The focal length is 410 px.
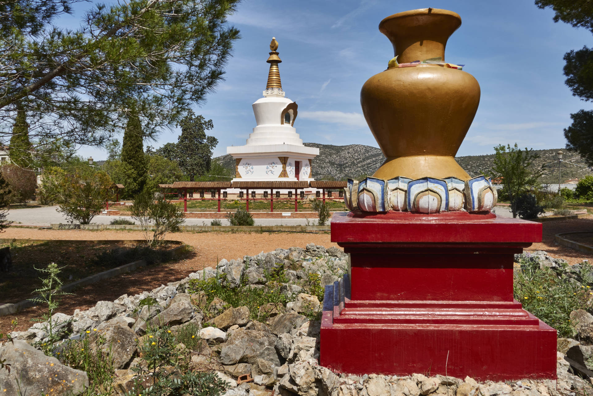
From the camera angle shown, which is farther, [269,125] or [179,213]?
[269,125]

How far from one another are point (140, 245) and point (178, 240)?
237cm

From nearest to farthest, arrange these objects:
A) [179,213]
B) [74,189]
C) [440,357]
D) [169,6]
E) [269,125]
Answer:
[440,357]
[169,6]
[179,213]
[74,189]
[269,125]

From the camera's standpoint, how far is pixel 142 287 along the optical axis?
23.8 feet

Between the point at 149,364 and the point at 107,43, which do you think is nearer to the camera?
the point at 149,364

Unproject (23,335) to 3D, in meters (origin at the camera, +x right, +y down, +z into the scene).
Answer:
(-2.61, 1.31, 3.94)

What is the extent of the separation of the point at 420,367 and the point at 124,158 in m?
31.8

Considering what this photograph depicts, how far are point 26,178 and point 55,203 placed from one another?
305 centimetres

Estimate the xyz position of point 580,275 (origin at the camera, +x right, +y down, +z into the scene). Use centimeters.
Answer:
(424, 115, 614)

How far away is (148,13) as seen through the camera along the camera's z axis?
18.5 ft

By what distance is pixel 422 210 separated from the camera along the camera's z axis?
9.75 ft

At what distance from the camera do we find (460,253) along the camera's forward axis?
9.75 feet

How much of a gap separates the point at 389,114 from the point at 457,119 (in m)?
0.54

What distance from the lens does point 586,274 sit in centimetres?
578

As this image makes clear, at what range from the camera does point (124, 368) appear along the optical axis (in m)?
3.48

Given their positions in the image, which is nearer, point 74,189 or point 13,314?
point 13,314

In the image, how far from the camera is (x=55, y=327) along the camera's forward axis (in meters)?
4.04

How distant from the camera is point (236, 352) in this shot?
11.7 ft

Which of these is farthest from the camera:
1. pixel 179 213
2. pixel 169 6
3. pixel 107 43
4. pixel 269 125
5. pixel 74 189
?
pixel 269 125

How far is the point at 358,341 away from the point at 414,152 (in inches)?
61.2

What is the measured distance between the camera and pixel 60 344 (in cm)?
358

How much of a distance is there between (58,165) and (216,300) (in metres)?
3.47

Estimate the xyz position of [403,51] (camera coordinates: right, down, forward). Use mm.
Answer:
(917, -1248, 3516)
